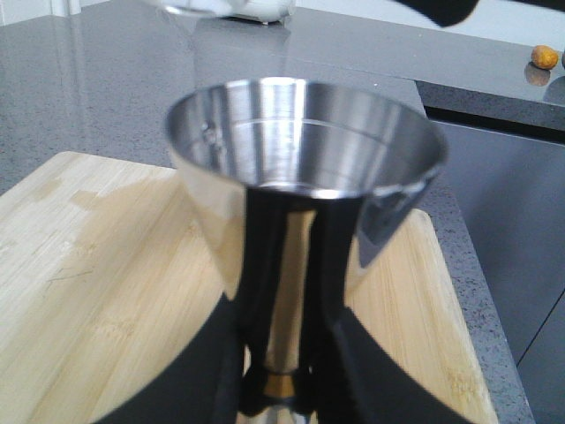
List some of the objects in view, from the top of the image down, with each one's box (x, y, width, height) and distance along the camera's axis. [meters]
orange fruit: [531, 45, 28, 25]; 0.921 m
wooden cutting board: [0, 153, 498, 271]; 0.226 m

